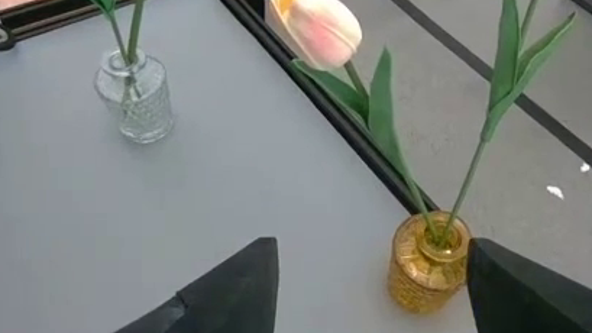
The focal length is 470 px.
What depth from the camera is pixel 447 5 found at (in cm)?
211.6

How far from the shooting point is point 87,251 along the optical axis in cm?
46.4

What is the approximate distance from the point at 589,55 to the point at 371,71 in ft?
3.178

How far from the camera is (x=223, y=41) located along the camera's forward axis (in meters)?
0.642

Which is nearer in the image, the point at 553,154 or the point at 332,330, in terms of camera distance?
the point at 332,330

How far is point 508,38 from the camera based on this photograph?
0.297m

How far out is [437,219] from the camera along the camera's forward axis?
0.375 meters

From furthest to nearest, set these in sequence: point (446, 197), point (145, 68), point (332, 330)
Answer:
point (446, 197)
point (145, 68)
point (332, 330)

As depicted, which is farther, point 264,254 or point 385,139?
point 385,139

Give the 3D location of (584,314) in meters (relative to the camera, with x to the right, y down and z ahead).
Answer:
(0.042, 0.022, 0.065)

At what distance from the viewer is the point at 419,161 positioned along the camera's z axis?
5.207 ft

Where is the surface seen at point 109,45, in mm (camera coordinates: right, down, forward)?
(-240, -156, 624)

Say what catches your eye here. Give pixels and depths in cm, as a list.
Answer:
- yellow vase (427, 261): 36.6 cm

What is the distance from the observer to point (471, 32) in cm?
199.8

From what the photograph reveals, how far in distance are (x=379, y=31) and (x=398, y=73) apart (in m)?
0.263

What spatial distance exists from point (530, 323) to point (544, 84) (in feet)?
6.627

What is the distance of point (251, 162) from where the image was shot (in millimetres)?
525

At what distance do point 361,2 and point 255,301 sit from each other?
7.201 ft
